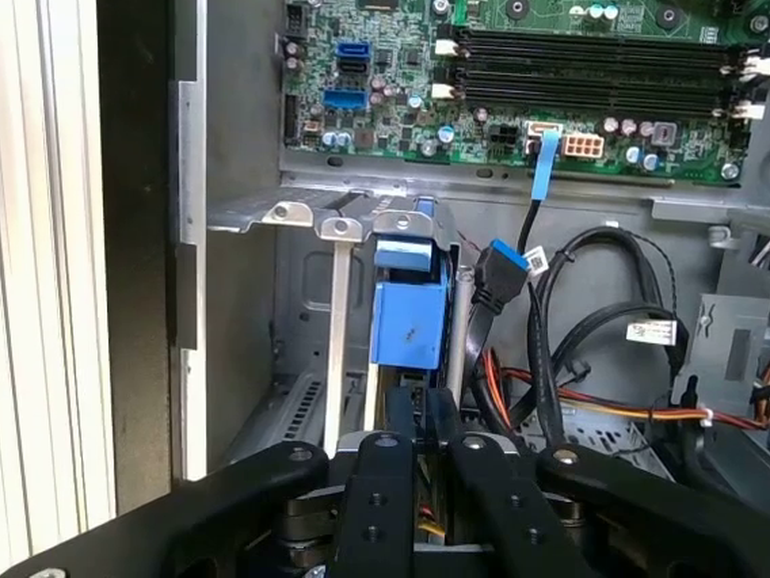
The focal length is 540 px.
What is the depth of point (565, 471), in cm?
10.7
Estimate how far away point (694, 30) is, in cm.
26.8
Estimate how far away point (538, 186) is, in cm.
27.6
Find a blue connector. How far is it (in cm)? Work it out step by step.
Location: (345, 99)
Endpoints: (323, 99), (366, 99)
Size in the image = 366 - 323 = 43 px
Physical size: about 2.4 cm
Depth = focal length * physical size / size in the image = 540 * 2.4 / 43 = 30.1 cm
